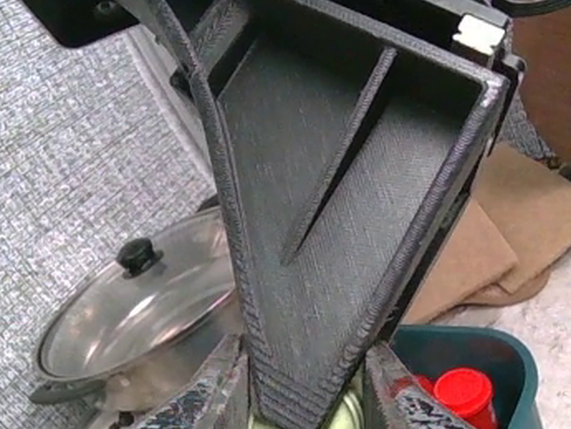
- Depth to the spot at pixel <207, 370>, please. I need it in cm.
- 11.9 centimeters or so.
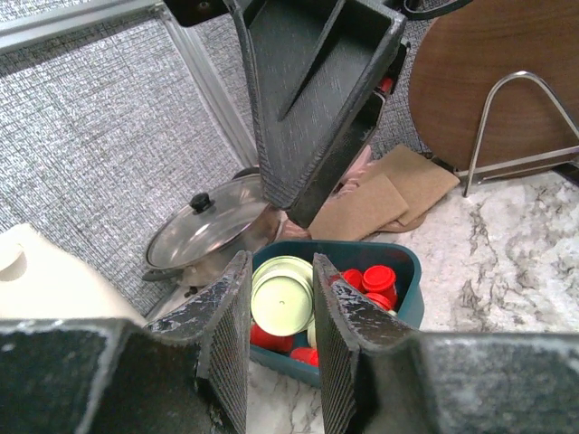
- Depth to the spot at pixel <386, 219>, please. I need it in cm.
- 50.5 centimeters or so.
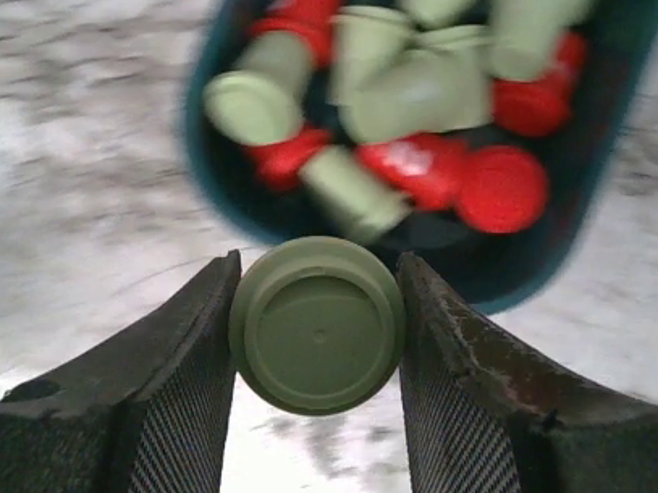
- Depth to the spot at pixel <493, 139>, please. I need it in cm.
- 30.4 centimeters or so.
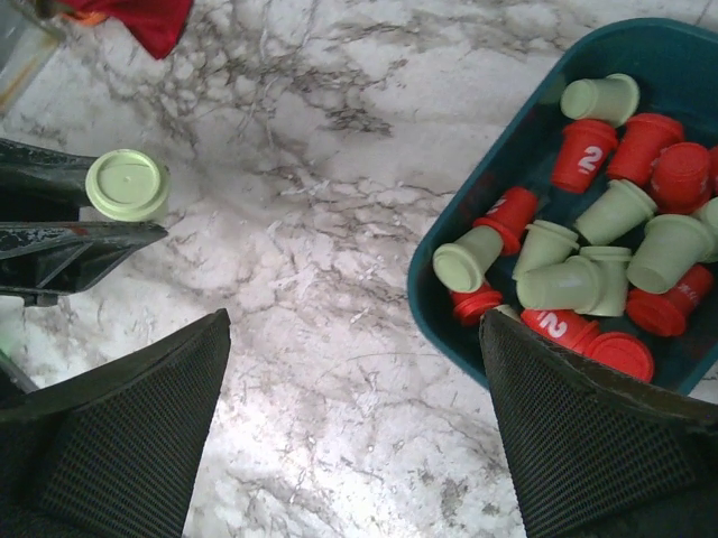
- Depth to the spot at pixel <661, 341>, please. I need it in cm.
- 27.8 centimeters or so.
